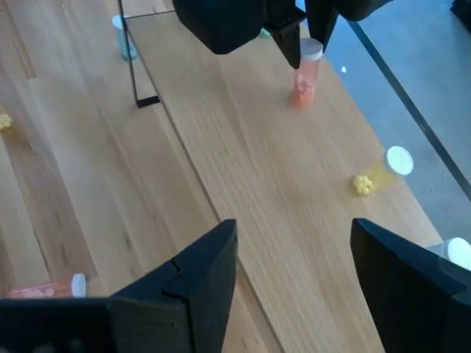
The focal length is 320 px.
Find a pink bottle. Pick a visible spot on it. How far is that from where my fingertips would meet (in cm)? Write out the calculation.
Where the fingertips would meet: pixel (299, 231), depth ≈ 10.9 cm
Pink bottle: pixel (312, 48), depth ≈ 28.7 cm
Ahead = object depth − fingertip depth = 28.7 − 10.9 = 17.8 cm
Right of the fingertips ≈ 2.9 cm
Down from the fingertips ≈ -13.5 cm
Total distance = √(ahead² + right² + down²) = √(17.8² + 2.9² + (-13.5)²) = 22.5 cm
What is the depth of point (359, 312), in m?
0.272
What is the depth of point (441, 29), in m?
2.257
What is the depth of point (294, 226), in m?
0.284
